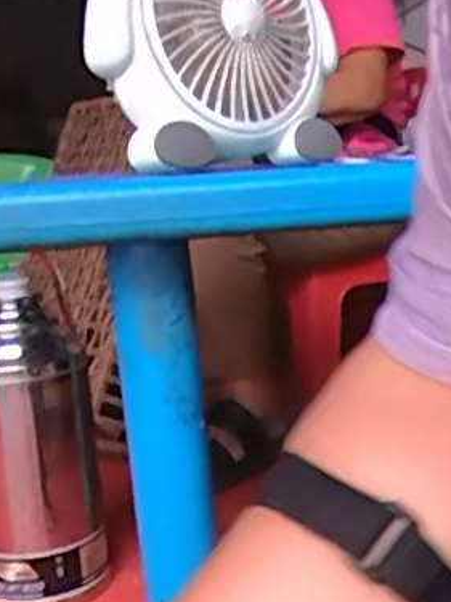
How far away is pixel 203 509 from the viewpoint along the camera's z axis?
0.650 meters

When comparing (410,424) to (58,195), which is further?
(58,195)

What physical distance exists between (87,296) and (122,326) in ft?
3.219

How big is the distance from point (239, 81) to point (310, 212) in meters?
0.272

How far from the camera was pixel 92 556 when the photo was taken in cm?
107.1

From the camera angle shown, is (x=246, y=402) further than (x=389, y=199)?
Yes

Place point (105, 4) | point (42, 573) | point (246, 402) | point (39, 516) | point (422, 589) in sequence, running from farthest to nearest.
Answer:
1. point (246, 402)
2. point (39, 516)
3. point (42, 573)
4. point (105, 4)
5. point (422, 589)

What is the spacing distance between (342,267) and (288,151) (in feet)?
2.472

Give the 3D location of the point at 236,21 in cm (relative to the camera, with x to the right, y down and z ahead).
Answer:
(1.0, -24.3, 79.2)

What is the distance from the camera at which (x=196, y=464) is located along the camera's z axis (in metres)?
0.646

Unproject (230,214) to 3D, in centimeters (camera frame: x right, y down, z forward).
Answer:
(0.3, -5.4, 56.7)

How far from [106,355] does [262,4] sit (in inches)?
31.20

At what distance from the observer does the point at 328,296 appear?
1604 millimetres

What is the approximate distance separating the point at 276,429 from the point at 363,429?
1.176 metres

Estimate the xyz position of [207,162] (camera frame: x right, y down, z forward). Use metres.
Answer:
(-0.014, -0.117, 0.774)

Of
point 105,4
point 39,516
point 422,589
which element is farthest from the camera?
point 39,516

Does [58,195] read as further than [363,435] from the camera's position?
Yes

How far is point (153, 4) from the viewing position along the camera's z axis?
29.85 inches

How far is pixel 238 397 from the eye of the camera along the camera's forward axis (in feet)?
4.693

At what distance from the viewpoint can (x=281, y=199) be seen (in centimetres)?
57.0

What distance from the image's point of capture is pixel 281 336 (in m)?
1.505

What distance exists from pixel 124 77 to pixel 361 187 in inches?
10.43

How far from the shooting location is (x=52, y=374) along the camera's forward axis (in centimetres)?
102.2
